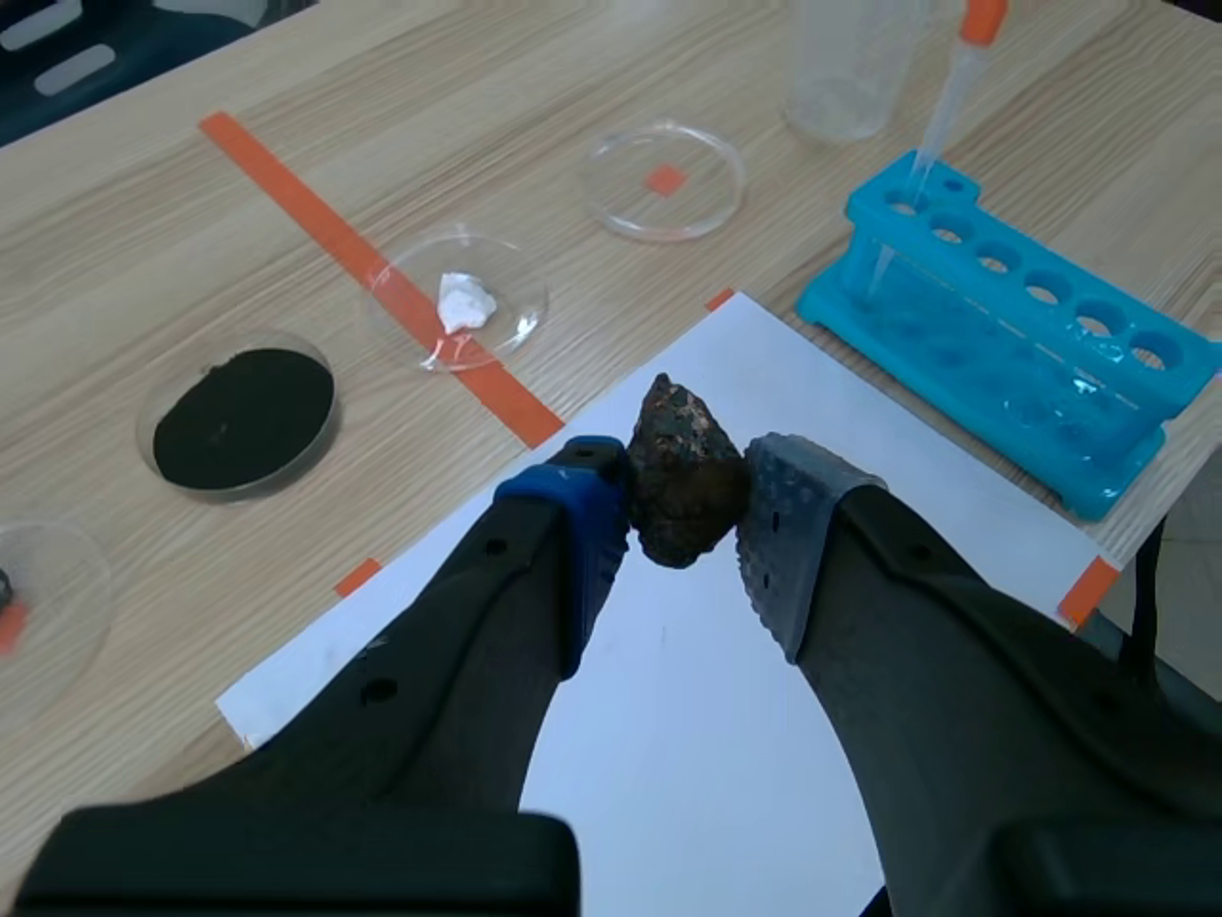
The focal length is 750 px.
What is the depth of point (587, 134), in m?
0.447
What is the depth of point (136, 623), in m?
0.296
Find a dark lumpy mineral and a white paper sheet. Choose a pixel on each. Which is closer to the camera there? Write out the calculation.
Dark lumpy mineral: pixel (690, 495), depth ≈ 13.8 cm
White paper sheet: pixel (690, 759), depth ≈ 26.9 cm
Depths: 13.8 < 26.9
Answer: dark lumpy mineral
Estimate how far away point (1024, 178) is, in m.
0.424
